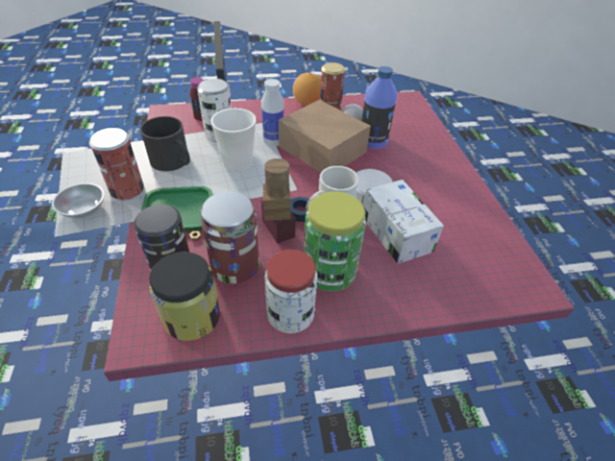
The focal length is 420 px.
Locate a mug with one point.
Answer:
(165, 148)

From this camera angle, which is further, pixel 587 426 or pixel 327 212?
pixel 587 426

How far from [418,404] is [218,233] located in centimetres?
111.9

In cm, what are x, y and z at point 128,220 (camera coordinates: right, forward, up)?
(-32.9, 77.4, 1.9)

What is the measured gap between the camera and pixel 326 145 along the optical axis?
2.761 feet

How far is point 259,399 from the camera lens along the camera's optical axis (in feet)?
4.625

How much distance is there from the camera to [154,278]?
552mm

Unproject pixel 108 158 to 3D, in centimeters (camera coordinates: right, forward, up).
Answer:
(-34.9, 73.7, 12.5)

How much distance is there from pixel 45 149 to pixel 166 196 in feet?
6.391

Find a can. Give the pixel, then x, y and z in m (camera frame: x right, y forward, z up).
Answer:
[212, 102], at (-0.198, 0.882, 0.268)

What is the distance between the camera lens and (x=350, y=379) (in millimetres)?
1467

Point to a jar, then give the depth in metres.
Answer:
(231, 236), 0.599 metres

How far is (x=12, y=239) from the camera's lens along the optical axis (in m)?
1.861

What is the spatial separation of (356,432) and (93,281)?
1.176 metres

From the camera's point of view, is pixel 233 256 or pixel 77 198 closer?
pixel 233 256

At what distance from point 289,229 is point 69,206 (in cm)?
41.9

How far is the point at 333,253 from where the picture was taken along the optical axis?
60.6 centimetres

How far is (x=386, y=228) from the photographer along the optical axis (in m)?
0.724

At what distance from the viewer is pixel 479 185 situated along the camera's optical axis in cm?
88.0

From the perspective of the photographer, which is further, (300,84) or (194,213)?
(300,84)
